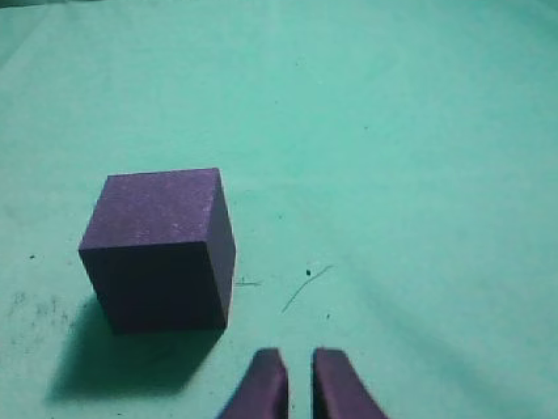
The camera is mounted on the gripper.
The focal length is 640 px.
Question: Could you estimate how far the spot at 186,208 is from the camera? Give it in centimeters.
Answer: About 29.4 centimeters

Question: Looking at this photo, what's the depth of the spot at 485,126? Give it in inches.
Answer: About 16.6 inches

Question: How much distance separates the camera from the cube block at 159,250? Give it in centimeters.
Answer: About 27.9 centimeters

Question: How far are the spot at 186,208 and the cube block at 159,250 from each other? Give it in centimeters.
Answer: About 2.6 centimeters

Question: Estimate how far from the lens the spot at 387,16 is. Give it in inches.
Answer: About 22.9 inches

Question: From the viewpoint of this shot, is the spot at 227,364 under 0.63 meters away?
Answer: Yes

